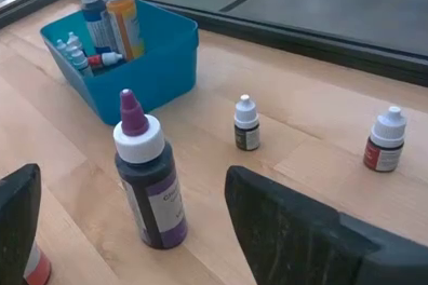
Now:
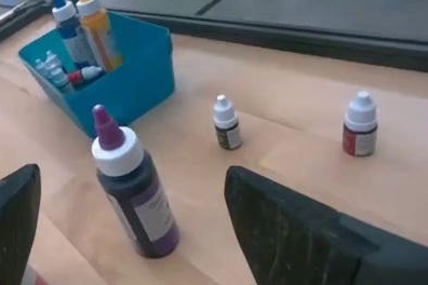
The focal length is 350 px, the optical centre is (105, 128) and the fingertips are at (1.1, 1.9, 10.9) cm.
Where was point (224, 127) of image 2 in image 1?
[244, 128]
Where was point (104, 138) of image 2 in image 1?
[127, 124]
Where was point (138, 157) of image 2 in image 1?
[160, 146]
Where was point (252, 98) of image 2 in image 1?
[275, 102]
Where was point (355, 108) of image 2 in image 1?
[384, 123]
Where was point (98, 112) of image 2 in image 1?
[126, 97]
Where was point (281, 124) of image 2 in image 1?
[302, 131]
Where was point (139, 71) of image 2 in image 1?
[163, 62]
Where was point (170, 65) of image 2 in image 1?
[194, 60]
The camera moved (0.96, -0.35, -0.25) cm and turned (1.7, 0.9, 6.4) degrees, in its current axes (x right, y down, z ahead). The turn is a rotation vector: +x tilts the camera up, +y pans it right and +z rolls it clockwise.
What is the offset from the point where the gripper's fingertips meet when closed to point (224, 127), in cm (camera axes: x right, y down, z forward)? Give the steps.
In image 1: (244, 128)
Lens distortion: small
Without the rotation = (244, 128) rotated by (-1.7, -0.9, -6.4) degrees = (237, 123)
Disparity in x = 237 - 224 = 13 px
Pixels from centre = 237 - 105 = 132 px
Depth = (focal length * move right - pixels from centre * move ahead) / disparity = (350 * 0.96 - 132 * (-0.25)) / 13 = (336 - (-33)) / 13 = 369 / 13 = 28.4 cm
Right of the camera = (x - centre x) * depth / focal length = (224 - 105) * 28.4 / 350 = 9.7 cm
Down from the camera = (y - centre y) * depth / focal length = (127 - 128) * 28.4 / 350 = -0.1 cm
From the fingertips = (right, down, depth) - fingertips = (9.7, -0.1, 28.4) - (1.1, 1.9, 10.9) = (8.6, -2.0, 17.5) cm
Would closing now pinch that exact spot? no
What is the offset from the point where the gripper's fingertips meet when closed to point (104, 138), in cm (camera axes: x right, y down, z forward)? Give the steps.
In image 1: (127, 124)
Lens distortion: small
Without the rotation = (127, 124) rotated by (-1.7, -0.9, -6.4) degrees = (121, 132)
Disparity in x = 121 - 104 = 17 px
Pixels from centre = 121 - 105 = 16 px
Depth = (focal length * move right - pixels from centre * move ahead) / disparity = (350 * 0.96 - 16 * (-0.25)) / 17 = (336 - (-4)) / 17 = 340 / 17 = 20.0 cm
Right of the camera = (x - centre x) * depth / focal length = (104 - 105) * 20.0 / 350 = -0.1 cm
Down from the camera = (y - centre y) * depth / focal length = (138 - 128) * 20.0 / 350 = 0.6 cm
From the fingertips = (right, down, depth) - fingertips = (-0.1, 0.6, 20.0) - (1.1, 1.9, 10.9) = (-1.2, -1.3, 9.1) cm
Would closing now pinch that exact spot? no
